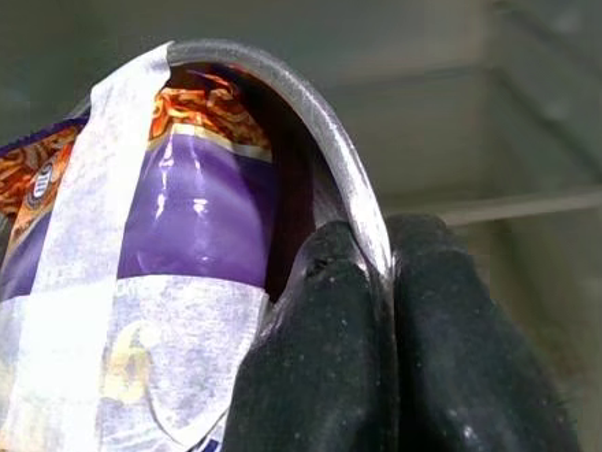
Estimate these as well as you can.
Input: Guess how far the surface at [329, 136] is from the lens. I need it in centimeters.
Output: 10.2
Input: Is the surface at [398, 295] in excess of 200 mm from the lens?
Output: no
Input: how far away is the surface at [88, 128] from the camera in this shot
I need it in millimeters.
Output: 152
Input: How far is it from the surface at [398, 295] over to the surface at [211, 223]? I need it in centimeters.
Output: 5.7
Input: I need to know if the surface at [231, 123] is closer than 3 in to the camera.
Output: no
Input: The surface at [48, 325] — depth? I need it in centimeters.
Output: 13.2
